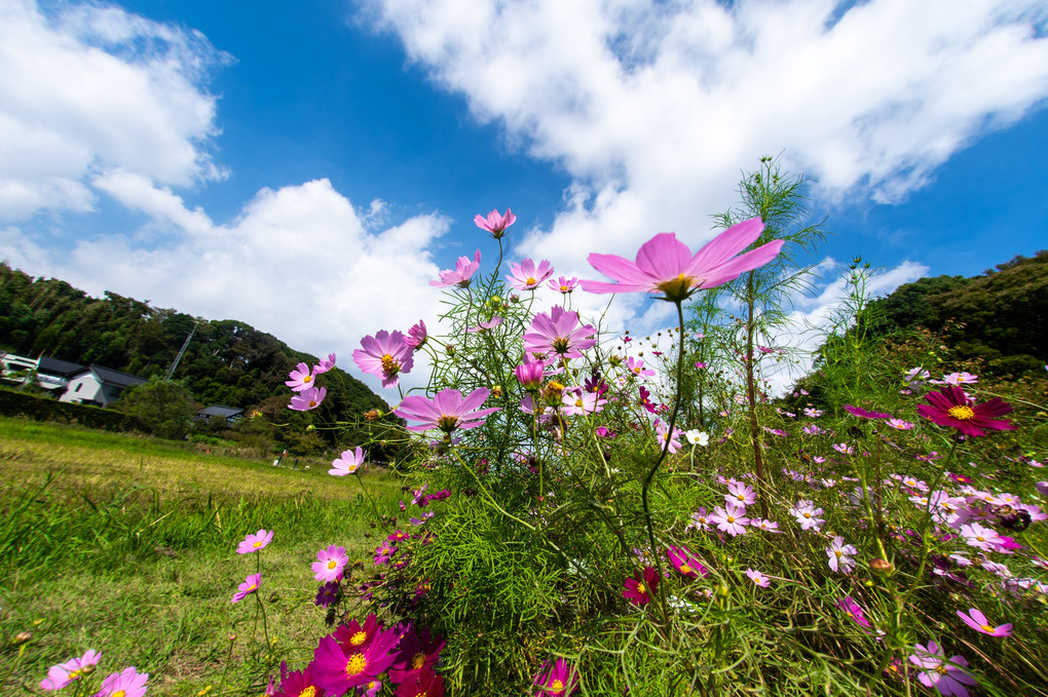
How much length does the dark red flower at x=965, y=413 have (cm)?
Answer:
Around 7.3cm long.
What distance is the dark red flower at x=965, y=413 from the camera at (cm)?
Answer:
34.1cm, roughly.
